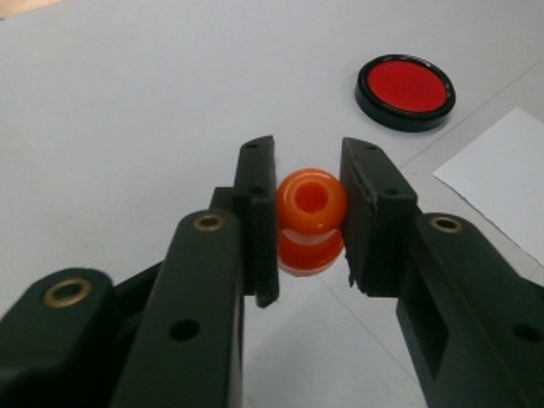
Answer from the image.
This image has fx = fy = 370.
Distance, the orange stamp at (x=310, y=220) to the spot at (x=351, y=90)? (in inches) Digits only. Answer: 7.6
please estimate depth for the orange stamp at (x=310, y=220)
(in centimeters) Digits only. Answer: 10.1
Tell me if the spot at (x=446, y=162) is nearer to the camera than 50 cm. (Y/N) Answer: Y
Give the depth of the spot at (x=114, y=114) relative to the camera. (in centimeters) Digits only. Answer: 24.1
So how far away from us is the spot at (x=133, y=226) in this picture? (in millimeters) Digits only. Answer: 196
